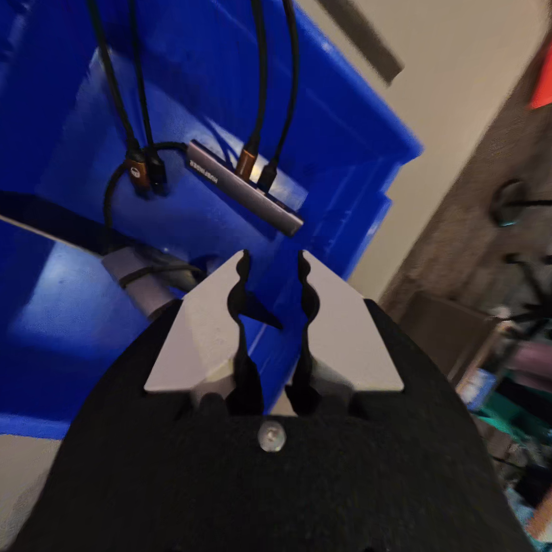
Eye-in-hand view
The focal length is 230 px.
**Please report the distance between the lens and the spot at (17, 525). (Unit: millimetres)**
226

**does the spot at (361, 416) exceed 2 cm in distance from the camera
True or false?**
True.

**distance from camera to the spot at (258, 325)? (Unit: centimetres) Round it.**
21

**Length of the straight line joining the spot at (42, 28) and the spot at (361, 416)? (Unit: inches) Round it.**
9

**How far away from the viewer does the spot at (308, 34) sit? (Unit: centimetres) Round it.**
10

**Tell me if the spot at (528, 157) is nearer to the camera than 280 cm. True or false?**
True.

